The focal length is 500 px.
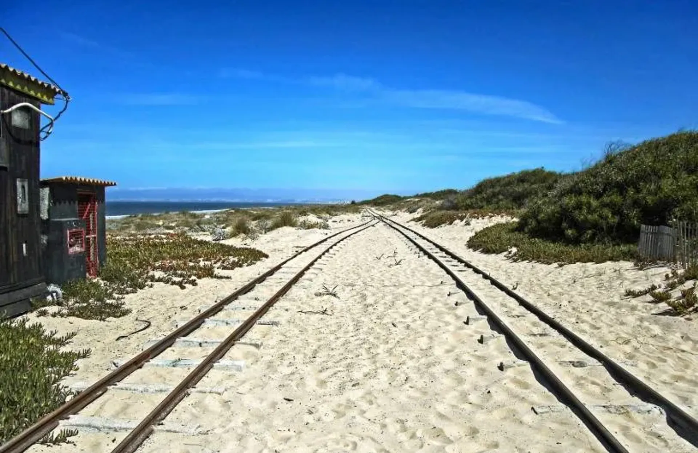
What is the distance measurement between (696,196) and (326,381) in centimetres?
1319

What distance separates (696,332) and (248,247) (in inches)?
600

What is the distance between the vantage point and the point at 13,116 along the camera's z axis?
8266 millimetres

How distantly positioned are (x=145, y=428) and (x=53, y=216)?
700cm

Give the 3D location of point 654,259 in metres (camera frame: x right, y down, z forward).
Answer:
(7.32, 0.79, 12.05)

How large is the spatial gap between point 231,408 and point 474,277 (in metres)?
8.76

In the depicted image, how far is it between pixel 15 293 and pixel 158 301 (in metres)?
2.55

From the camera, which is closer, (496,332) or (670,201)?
(496,332)

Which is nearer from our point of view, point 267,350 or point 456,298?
point 267,350

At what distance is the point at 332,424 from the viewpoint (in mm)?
4766

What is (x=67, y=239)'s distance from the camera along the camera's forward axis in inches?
391

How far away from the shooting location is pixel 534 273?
13.5 metres

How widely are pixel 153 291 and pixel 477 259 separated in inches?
409

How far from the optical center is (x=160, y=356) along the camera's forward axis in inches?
252

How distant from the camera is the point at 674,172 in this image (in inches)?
624

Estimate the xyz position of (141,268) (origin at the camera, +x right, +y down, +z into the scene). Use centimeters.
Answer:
(-541, 110, 1307)

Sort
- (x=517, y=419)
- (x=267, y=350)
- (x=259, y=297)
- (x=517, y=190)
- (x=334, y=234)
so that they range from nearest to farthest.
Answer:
(x=517, y=419) → (x=267, y=350) → (x=259, y=297) → (x=334, y=234) → (x=517, y=190)

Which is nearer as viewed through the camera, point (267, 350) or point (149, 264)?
point (267, 350)

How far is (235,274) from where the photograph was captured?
13656mm

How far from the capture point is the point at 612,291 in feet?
34.3

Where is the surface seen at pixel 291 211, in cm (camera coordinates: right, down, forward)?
(-639, -171, 5569)

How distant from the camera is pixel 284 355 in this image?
6.75 meters

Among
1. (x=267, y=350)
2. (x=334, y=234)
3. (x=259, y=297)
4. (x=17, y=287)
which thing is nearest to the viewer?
(x=267, y=350)
